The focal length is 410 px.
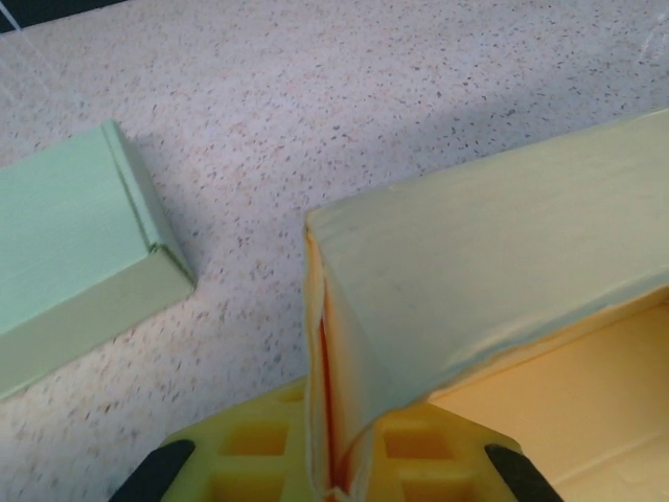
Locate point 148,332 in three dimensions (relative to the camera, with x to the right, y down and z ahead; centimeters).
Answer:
(-9.2, 4.0, 20.1)

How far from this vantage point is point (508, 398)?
0.146m

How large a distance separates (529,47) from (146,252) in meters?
0.282

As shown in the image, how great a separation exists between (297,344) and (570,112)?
0.213m

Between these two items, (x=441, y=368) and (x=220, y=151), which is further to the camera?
(x=220, y=151)

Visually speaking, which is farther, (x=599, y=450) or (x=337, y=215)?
(x=599, y=450)

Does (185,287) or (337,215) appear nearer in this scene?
(337,215)

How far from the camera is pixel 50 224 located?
0.189m

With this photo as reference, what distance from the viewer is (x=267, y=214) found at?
0.757ft

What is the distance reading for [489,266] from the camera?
0.081 m

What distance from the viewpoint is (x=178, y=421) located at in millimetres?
176

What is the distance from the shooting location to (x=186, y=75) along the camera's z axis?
0.312 meters

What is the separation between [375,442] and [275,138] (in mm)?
229

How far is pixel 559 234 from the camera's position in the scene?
8.7 centimetres

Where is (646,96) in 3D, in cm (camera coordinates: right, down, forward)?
(19.0, -9.4, 24.5)

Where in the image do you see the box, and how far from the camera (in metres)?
[492,272], 0.081 metres

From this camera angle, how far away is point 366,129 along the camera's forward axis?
25.8 cm
